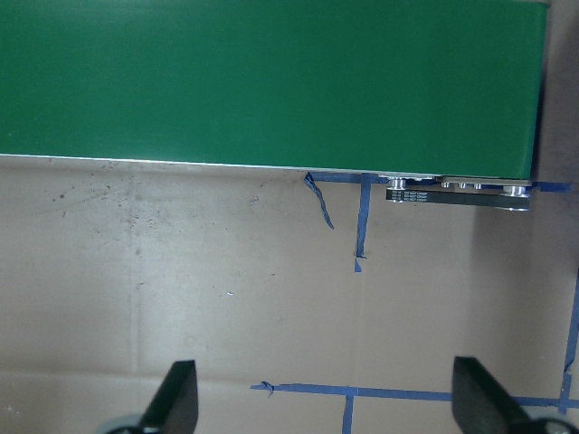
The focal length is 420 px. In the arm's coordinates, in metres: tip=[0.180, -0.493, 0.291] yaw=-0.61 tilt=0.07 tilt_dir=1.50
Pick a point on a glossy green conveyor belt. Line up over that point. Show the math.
Glossy green conveyor belt: pixel (417, 86)
Spot straight below the gripper: (312, 255)
Gap right in the picture ≈ 0.092 m
Gap up in the picture ≈ 0.158 m
Picture right, in the arm's axes = (cos(yaw), sin(yaw)) = (cos(-0.61), sin(-0.61)) = (0.820, -0.573)
Picture up, in the arm's axes = (-sin(yaw), cos(yaw)) = (0.573, 0.820)
Move = gap right × picture right + gap up × picture up = 0.092 × (0.820, -0.573) + 0.158 × (0.573, 0.820) = (0.166, 0.077) m
Target = tip + move = (0.180, -0.493) + (0.166, 0.077) = (0.346, -0.416) m
Distance to move = √(0.166² + 0.077²) = 0.183 m
Lined up before the move (within 0.02 m)? 0.183 ≥ 0.02, so no
